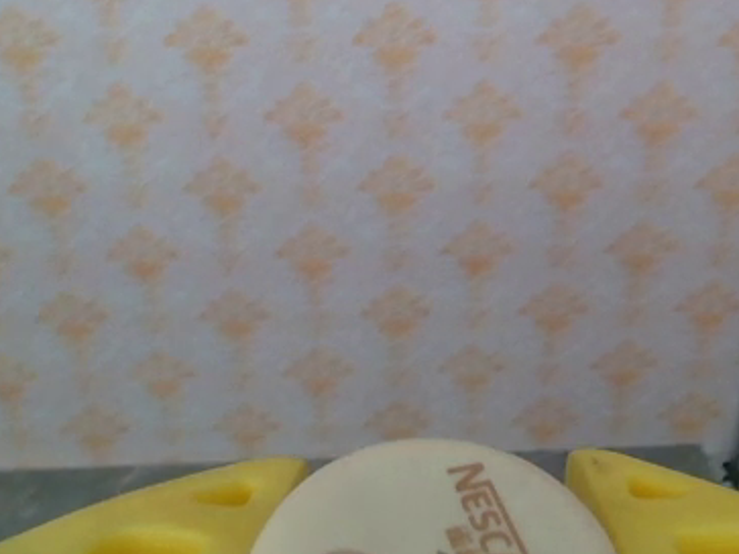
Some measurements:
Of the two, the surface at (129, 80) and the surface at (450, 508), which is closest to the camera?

Should be the surface at (450, 508).

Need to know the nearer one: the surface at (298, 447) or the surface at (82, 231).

Pretty sure it's the surface at (82, 231).

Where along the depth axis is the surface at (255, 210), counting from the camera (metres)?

I'd estimate 0.674 m.

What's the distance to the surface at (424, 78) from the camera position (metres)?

It's about 0.610 m away.

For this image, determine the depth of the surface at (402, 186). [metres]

About 0.658 m.

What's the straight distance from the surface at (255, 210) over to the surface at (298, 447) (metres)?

They're about 0.251 m apart.

